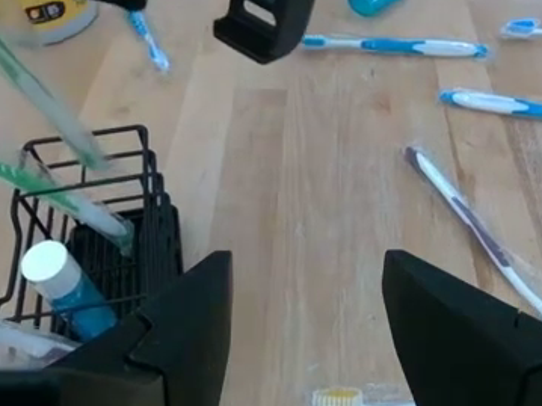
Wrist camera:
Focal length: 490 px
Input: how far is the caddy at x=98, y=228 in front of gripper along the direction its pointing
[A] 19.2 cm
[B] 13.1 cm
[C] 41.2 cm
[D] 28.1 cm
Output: A
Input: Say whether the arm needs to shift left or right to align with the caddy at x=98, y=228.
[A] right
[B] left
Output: B
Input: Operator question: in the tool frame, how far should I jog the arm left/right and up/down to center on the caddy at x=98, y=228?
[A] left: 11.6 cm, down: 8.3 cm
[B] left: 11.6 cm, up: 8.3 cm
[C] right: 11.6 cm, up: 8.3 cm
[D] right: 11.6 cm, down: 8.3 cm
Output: A
